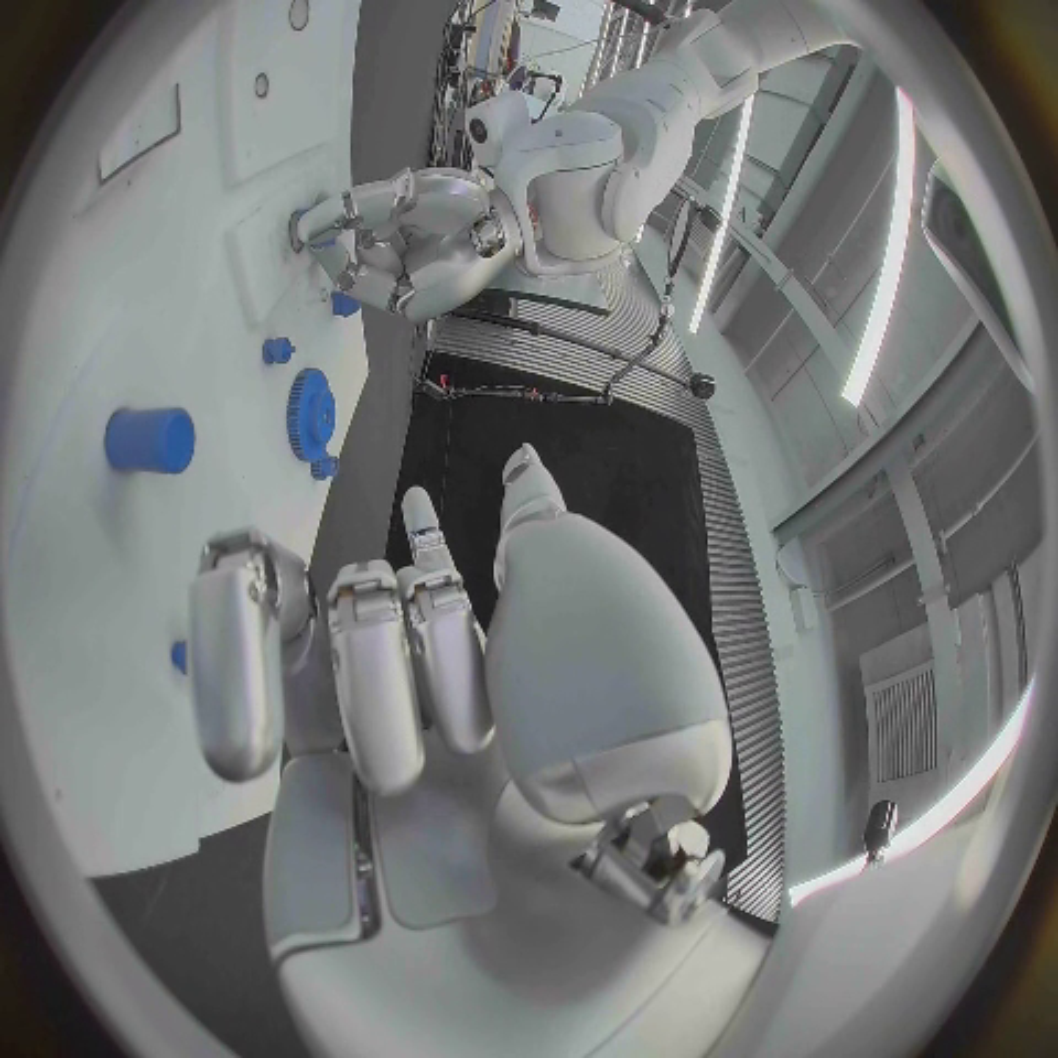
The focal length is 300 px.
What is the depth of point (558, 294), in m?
0.611
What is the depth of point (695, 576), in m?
1.092
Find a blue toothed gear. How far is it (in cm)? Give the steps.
Pixel: (309, 408)
Endpoints: (310, 369), (310, 461)
Size in pixels = 461 - 369 = 92 px
Physical size ≈ 5.9 cm
Distance = focal length · physical size / size in pixels = 300 · 5.9 / 92 = 19.2 cm
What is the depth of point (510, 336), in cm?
116.7
